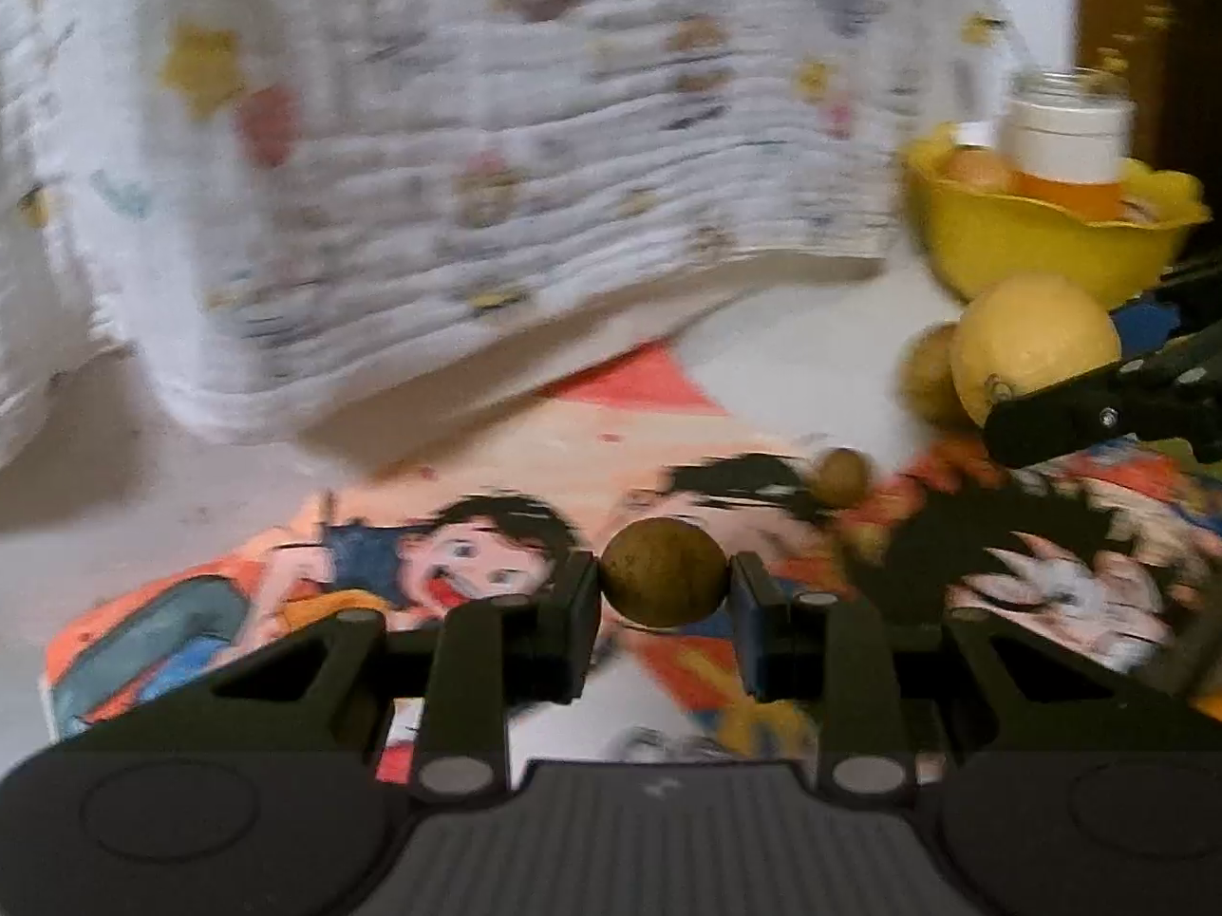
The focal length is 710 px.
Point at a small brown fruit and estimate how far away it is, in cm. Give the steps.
Location: (664, 574)
Edges: (663, 518), (663, 627)
Size in pixels = 627 − 518 = 109 px
Actual size ≈ 2.4 cm
Depth = focal length × actual size ÷ size in pixels = 710 × 2.4 ÷ 109 = 15.6 cm
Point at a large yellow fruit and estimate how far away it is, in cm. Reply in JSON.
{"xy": [1033, 330], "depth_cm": 17.9}
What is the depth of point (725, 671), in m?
0.236
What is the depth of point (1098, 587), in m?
0.247
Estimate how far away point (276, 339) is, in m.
0.200
